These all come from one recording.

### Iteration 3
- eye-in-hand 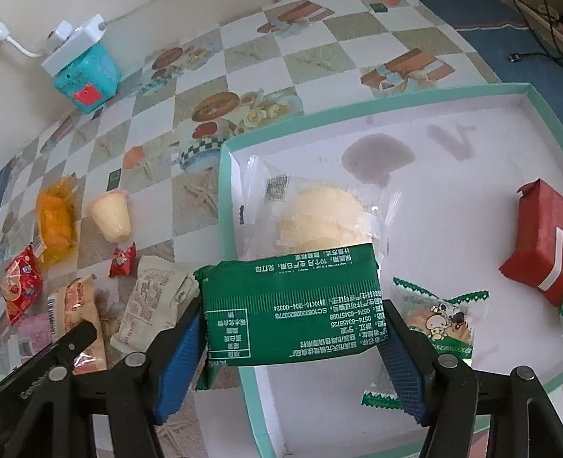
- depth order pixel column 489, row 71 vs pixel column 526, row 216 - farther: Pixel column 489, row 71.

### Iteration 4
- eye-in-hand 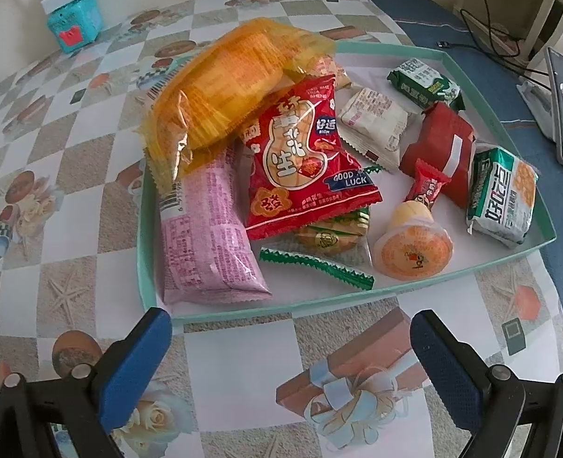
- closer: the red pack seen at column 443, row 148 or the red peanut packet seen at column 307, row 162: The red peanut packet.
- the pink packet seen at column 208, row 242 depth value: 14 centimeters.
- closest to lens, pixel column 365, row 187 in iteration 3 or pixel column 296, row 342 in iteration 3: Pixel column 296, row 342 in iteration 3.
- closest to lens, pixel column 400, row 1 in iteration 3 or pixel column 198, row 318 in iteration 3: Pixel column 198, row 318 in iteration 3.
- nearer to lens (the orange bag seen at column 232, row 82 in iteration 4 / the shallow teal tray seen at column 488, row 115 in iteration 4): The orange bag.
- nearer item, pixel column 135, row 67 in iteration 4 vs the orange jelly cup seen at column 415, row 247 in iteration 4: The orange jelly cup seen at column 415, row 247 in iteration 4.
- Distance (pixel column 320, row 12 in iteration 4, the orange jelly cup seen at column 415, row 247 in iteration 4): 36 centimeters.
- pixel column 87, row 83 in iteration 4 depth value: 27 centimeters.
